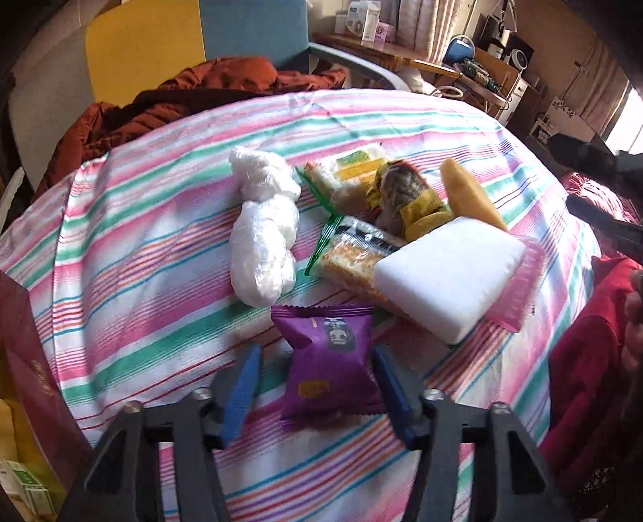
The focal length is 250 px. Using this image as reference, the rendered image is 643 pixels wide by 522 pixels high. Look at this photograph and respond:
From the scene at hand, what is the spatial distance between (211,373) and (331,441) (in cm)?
7.7

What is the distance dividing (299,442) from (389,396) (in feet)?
0.200

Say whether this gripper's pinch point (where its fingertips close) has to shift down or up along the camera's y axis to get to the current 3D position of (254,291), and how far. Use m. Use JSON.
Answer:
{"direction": "up", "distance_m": 0.029}

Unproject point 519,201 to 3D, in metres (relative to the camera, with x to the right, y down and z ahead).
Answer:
(0.293, -0.114, 0.253)

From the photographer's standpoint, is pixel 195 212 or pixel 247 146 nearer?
pixel 195 212

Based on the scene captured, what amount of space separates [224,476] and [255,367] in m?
0.073

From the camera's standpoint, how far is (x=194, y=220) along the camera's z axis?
0.174 m

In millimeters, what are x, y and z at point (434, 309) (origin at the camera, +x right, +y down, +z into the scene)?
(51, 13, 97)

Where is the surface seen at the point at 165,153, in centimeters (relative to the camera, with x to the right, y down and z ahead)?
(-17.0, -14.3, 21.4)

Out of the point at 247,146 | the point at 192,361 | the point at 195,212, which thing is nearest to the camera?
the point at 192,361

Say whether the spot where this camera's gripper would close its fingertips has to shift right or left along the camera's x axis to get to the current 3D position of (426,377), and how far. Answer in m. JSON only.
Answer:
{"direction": "right", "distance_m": 0.070}

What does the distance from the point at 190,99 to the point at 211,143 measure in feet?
0.669

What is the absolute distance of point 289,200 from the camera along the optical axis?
159mm

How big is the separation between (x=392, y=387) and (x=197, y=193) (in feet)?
0.665

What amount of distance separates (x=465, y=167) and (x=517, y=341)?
233 mm

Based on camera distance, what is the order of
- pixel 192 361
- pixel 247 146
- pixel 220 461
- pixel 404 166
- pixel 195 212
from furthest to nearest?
pixel 247 146, pixel 195 212, pixel 404 166, pixel 192 361, pixel 220 461

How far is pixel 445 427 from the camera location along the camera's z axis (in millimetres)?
58

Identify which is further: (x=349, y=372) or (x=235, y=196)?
(x=235, y=196)

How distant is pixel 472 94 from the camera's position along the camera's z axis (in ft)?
3.767

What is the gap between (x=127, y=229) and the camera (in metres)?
0.163

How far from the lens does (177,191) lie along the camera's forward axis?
0.187m

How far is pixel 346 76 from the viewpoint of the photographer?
0.451m

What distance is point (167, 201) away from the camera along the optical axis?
181 millimetres

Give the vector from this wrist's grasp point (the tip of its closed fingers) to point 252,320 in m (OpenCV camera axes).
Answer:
(-0.038, -0.010, 0.013)

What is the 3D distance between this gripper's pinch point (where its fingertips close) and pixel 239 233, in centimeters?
7.6

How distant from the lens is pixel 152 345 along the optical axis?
127 millimetres
